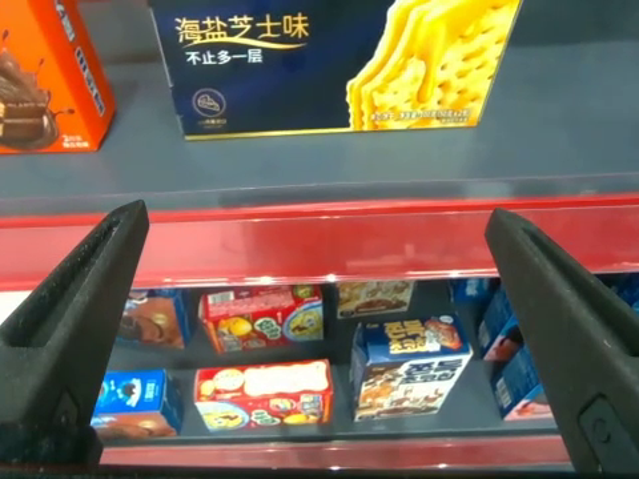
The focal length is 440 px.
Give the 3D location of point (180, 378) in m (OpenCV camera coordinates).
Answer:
(-0.198, 0.198, 0.601)

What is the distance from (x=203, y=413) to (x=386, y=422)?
237mm

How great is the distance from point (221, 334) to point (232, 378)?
0.310 ft

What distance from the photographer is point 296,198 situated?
0.25 m

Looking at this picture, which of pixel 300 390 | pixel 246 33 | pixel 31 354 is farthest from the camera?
pixel 300 390

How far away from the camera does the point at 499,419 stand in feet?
1.91

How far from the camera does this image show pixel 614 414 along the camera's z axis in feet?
0.27

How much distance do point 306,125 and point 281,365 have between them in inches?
13.43

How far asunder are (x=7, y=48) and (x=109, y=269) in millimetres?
211

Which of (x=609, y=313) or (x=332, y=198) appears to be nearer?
(x=609, y=313)

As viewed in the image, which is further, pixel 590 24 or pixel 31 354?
pixel 590 24

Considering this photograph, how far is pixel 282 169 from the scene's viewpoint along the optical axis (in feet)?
0.89

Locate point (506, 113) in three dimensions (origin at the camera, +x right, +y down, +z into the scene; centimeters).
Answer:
(12.9, -8.7, 31.5)

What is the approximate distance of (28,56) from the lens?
229 mm

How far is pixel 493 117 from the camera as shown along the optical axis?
12.24 inches

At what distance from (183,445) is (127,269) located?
0.53 m

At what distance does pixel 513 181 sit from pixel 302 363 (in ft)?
1.17

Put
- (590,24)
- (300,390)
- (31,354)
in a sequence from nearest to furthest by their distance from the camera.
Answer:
(31,354) → (590,24) → (300,390)

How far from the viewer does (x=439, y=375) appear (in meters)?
0.50

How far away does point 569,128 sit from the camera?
30.7 centimetres

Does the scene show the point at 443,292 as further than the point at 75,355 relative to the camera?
Yes

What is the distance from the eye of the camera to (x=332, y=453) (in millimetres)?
551

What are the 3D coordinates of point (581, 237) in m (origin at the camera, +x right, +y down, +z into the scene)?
(0.144, -0.001, 0.253)
